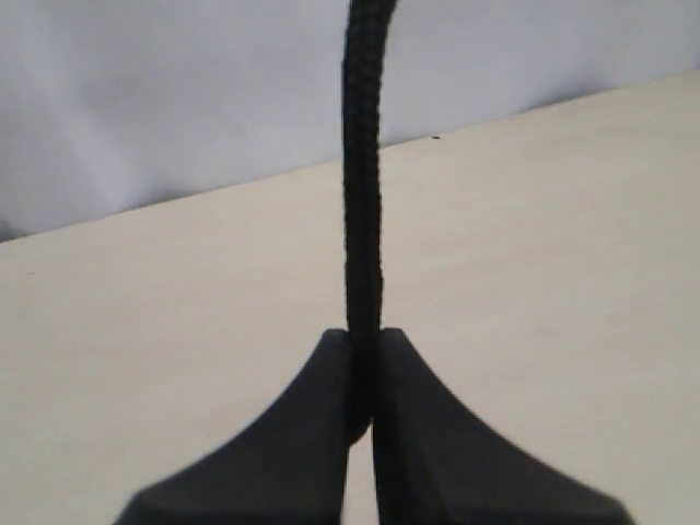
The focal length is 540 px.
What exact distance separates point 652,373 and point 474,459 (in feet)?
0.887

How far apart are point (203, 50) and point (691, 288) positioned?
0.372 metres

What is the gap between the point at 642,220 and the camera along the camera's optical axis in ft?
1.228

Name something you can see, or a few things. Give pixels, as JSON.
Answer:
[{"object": "cord", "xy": [364, 164]}]

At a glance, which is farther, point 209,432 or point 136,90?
point 136,90

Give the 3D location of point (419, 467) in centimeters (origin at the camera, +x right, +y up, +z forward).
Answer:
(0.9, -2.8, 6.7)

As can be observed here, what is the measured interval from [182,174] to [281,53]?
148mm

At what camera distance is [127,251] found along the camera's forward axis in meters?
0.472

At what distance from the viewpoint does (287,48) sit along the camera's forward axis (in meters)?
0.422

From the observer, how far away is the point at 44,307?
43.8 cm

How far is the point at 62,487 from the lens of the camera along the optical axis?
0.313 meters

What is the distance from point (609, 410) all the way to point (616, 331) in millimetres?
52

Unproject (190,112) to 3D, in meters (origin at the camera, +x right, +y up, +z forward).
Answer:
(-0.132, 0.107, 0.451)

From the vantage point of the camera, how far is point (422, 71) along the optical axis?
1.481 ft

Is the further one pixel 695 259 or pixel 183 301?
pixel 183 301

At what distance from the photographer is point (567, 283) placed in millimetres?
348

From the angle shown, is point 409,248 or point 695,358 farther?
point 409,248

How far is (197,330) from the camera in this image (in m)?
0.384
